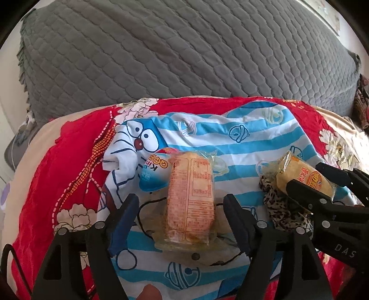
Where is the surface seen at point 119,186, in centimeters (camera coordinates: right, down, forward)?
(-6.9, 3.1, 14.3)

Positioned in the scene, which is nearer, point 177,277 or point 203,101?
point 177,277

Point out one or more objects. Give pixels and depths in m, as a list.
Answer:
- blue-and-white packet [152,174]: 0.153 m
- grey quilted cushion [184,52]: 0.321 m
- blue-striped cartoon cloth [230,148]: 0.221 m
- orange printed snack pack [190,198]: 0.108 m

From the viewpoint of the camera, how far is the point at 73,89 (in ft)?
1.07

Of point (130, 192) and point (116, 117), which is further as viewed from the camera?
point (116, 117)

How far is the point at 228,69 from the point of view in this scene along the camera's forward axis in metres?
0.36

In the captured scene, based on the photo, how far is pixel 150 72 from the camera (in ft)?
1.15

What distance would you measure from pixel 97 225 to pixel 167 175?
3.65 inches

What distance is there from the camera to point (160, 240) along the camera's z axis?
110mm

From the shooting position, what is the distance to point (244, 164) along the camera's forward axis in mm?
202

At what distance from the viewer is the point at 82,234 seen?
62mm

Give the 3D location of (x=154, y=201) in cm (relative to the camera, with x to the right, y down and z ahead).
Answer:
(-2.9, 4.4, 13.7)

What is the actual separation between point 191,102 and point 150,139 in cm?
17.1

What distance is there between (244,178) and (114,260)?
194mm

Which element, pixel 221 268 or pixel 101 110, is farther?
pixel 101 110

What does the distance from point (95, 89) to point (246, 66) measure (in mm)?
486

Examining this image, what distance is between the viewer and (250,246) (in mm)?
61

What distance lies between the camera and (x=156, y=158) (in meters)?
0.16
